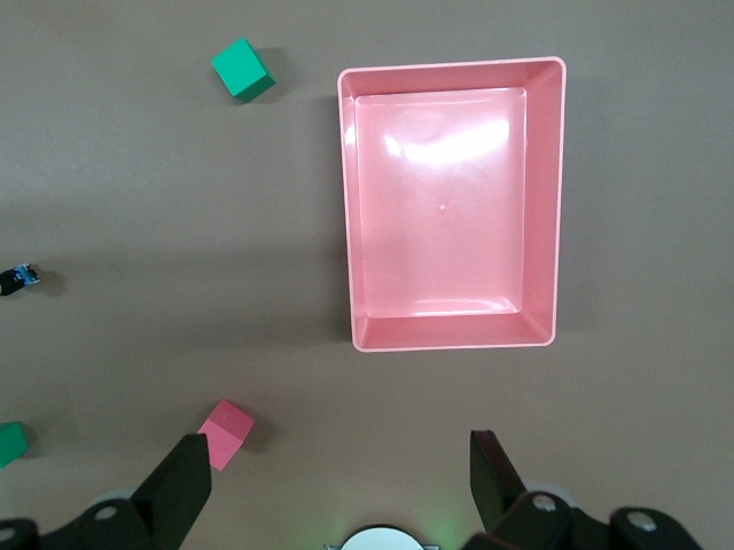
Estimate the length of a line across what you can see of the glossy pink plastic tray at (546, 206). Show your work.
Physical span ≈ 32.7 cm
Edge pixels: (450, 64), (463, 347)
Span in pixels = √((463 − 450)² + (347 − 64)²) = 283 px
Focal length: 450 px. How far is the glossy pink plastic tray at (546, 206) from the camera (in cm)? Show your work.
Distance from the camera = focal length × physical span / span in pixels = 450 × 32.7 / 283 = 52.0 cm
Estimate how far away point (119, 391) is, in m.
0.677
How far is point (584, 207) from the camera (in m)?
0.585
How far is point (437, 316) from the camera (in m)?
0.623
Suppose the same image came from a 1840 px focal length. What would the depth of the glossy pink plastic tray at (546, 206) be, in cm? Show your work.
Distance from the camera = focal length × physical span / span in pixels = 1840 × 32.7 / 283 = 212.6 cm
